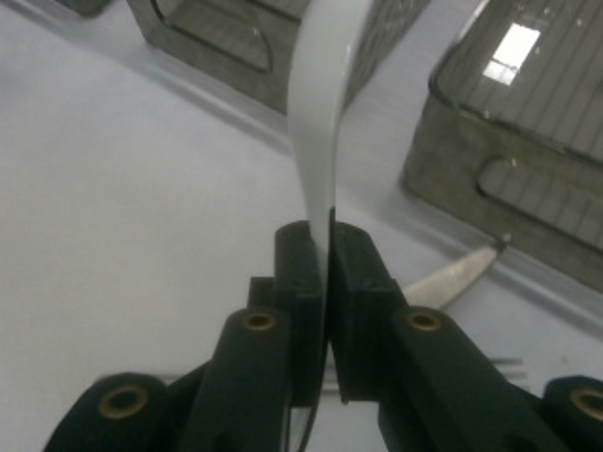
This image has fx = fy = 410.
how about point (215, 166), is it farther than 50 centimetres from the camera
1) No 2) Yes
1
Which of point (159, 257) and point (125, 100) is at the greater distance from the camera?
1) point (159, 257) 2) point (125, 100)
2
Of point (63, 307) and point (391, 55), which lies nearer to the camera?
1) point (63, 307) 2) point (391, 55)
1
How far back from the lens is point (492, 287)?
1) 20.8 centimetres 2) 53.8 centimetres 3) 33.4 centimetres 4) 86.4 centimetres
1
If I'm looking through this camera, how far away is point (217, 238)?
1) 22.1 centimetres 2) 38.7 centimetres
1
